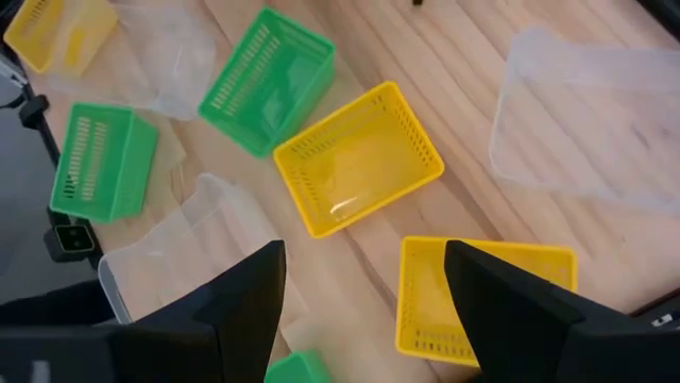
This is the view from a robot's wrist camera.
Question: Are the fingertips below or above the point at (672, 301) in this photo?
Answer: Above

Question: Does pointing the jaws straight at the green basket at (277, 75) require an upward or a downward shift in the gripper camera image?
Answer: Up

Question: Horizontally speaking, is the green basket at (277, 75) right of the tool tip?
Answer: Nope

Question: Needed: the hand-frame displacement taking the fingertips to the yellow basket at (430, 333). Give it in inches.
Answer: 3.5 in right, 8.4 in down, 7.7 in forward

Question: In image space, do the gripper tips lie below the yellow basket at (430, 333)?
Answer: Nope

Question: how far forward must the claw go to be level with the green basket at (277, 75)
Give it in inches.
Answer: About 15.3 in

